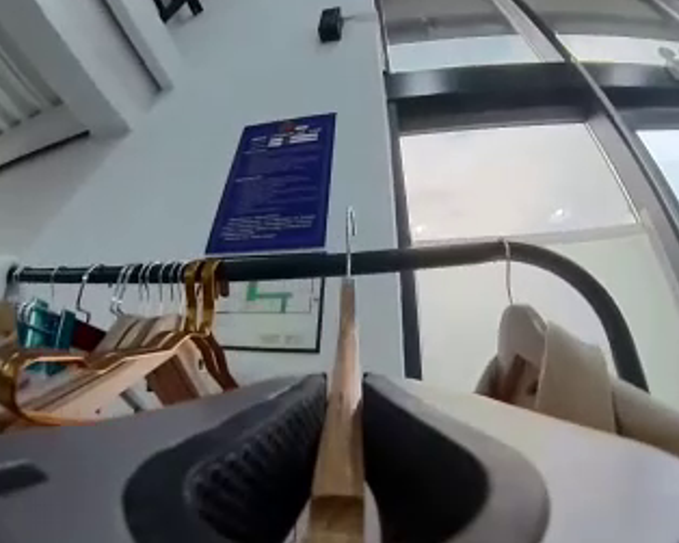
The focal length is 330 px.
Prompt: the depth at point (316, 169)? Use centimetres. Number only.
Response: 80.2

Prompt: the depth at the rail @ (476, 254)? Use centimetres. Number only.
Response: 31.8

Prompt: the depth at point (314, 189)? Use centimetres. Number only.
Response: 77.4

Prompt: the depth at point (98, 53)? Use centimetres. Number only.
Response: 94.2

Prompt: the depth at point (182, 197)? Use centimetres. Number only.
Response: 87.7

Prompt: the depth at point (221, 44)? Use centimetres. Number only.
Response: 135.9

